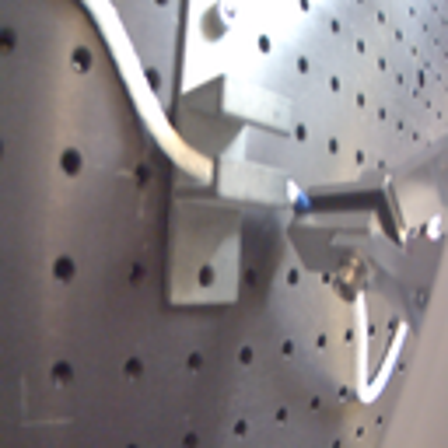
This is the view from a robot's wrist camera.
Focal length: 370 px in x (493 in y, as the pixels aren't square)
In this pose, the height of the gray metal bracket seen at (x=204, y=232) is 2.9 cm.
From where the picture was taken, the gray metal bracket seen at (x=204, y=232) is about 12.9 cm away.
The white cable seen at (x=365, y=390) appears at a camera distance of 19.7 cm.
